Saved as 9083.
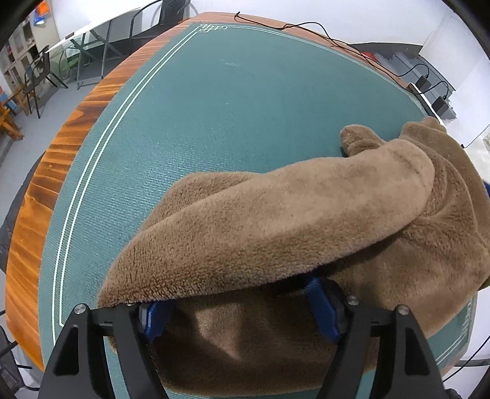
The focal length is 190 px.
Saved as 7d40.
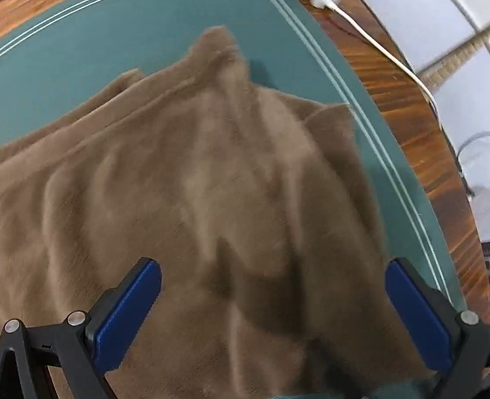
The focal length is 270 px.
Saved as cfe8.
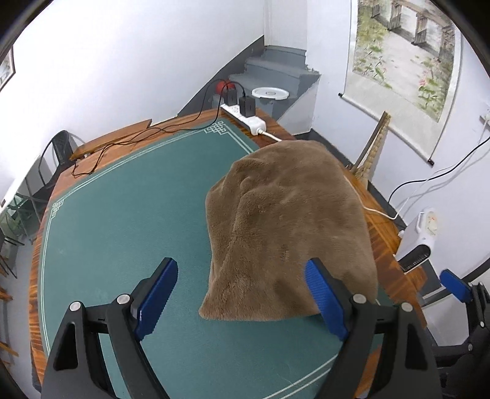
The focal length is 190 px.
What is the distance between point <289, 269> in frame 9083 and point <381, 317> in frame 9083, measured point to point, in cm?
5.2

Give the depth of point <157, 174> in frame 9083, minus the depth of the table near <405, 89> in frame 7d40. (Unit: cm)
-19.1

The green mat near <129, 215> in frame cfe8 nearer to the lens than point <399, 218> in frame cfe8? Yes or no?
yes

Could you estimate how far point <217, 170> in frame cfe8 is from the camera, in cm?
45.5

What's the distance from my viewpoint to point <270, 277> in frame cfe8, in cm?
20.3

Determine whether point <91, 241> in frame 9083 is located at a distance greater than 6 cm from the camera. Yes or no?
yes

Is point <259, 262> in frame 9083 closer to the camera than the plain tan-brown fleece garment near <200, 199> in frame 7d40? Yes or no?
yes

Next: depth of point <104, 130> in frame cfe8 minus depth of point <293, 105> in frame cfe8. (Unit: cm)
23.2

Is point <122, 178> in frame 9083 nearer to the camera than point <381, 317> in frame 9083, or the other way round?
point <381, 317> in frame 9083

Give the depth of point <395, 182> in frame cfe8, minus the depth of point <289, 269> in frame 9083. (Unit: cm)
83.2

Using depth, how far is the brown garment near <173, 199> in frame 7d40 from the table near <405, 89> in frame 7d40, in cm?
38.9

